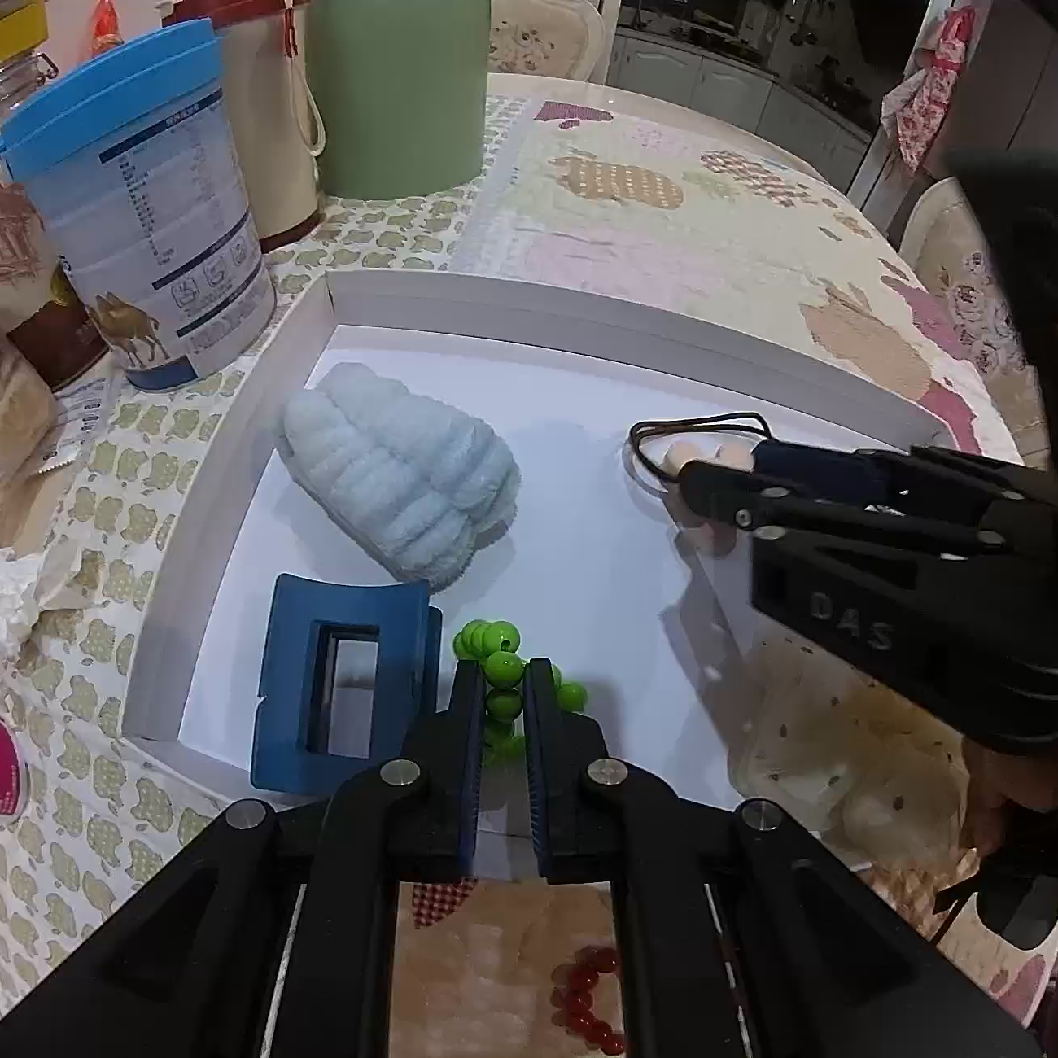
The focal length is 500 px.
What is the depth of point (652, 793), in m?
0.072
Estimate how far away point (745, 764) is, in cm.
13.8
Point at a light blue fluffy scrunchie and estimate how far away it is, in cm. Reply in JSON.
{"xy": [408, 472], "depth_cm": 14.5}
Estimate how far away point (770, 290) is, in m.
0.270
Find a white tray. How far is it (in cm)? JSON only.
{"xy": [602, 582], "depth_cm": 17.4}
